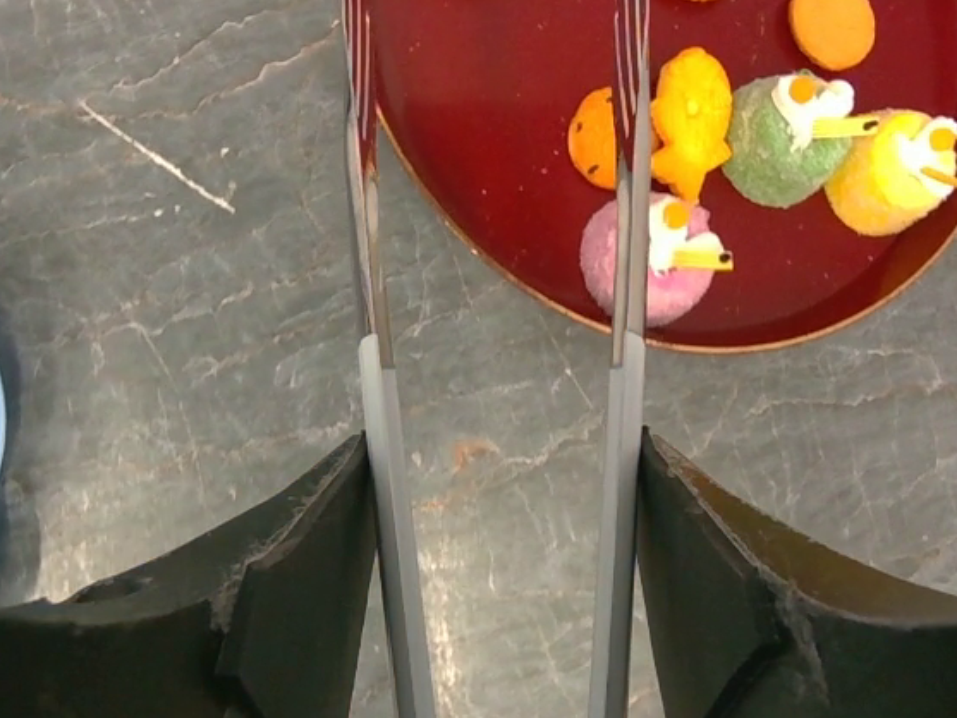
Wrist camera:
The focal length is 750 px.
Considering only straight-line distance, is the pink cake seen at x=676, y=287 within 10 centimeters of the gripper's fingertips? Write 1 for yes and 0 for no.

0

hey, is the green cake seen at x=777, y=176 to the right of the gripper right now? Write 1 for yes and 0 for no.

1

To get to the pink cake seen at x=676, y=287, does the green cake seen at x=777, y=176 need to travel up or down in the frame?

down

